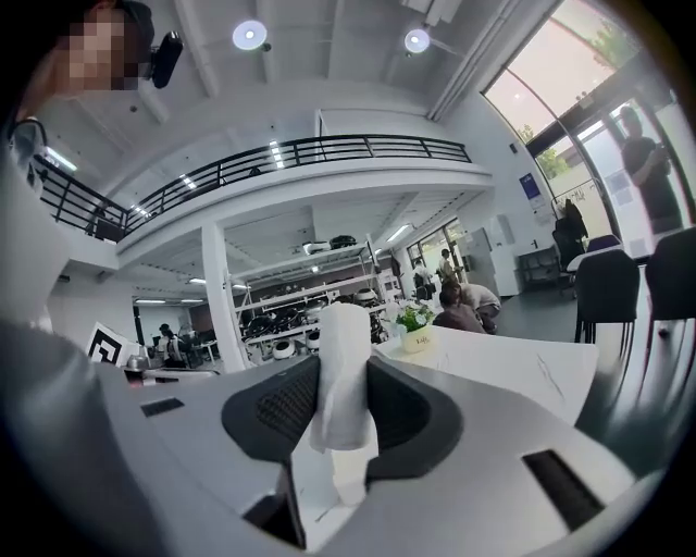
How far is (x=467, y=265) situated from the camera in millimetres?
3575

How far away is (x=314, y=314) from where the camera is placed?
200.4 centimetres

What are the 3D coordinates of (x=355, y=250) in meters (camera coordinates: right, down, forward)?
(0.127, -0.384, 2.386)

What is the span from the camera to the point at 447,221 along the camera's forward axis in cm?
437.4

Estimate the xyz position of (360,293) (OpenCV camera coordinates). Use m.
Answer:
(0.191, 0.220, 2.206)

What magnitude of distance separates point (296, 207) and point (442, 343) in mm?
2333

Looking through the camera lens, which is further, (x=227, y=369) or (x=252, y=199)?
(x=252, y=199)

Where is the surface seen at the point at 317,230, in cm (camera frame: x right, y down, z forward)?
(-63.8, -101.8, 346.5)

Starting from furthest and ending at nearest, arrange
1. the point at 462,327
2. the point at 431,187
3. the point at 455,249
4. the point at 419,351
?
the point at 455,249 → the point at 431,187 → the point at 462,327 → the point at 419,351

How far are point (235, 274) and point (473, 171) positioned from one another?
4.58 meters

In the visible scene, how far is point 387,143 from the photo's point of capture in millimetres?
2607

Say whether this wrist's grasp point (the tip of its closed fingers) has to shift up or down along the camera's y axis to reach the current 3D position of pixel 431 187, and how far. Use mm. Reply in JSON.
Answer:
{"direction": "up", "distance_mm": 1604}

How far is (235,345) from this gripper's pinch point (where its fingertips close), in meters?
2.30

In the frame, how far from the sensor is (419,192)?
2694 mm

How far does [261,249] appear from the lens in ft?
12.82

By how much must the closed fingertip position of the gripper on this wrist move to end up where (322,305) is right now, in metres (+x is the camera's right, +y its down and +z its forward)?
(-0.307, 0.317, 2.014)

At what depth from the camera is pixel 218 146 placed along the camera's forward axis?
3.54 metres

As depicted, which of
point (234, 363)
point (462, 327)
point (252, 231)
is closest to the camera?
point (462, 327)

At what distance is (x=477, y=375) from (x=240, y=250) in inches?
175.18

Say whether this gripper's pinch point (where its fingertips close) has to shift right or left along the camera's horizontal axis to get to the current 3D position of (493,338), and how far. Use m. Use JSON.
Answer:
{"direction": "right", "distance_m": 0.453}

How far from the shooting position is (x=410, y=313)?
1.730ft

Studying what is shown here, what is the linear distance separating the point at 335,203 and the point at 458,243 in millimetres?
3220

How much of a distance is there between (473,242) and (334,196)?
3357 mm

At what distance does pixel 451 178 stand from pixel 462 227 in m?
1.92

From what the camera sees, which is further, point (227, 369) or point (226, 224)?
point (226, 224)

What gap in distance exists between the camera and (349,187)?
2120 millimetres

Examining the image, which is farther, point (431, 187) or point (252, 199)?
point (431, 187)
